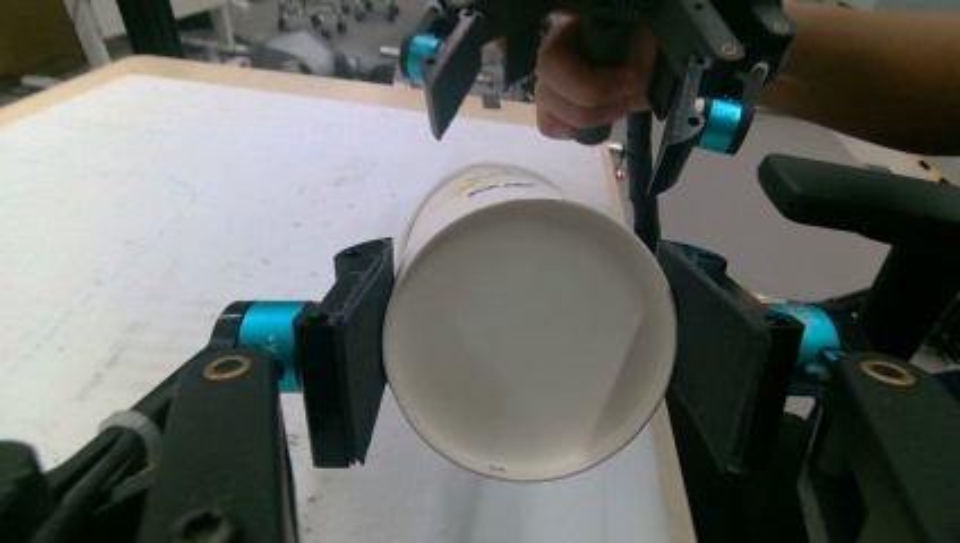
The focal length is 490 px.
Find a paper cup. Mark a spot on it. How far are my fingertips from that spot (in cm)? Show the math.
Where the fingertips would meet: pixel (522, 303), depth ≈ 11.4 cm
Paper cup: pixel (530, 322), depth ≈ 8.7 cm
Forward = object depth - fingertip depth = 8.7 - 11.4 = -2.7 cm
Right of the fingertips ≈ -0.1 cm
Down from the fingertips ≈ 0.2 cm
Distance = √(forward² + right² + down²) = √((-2.7)² + (-0.1)² + 0.2²) = 2.7 cm
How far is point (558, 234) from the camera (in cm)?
8.4
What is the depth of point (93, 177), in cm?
35.4
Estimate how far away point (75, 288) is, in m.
0.27
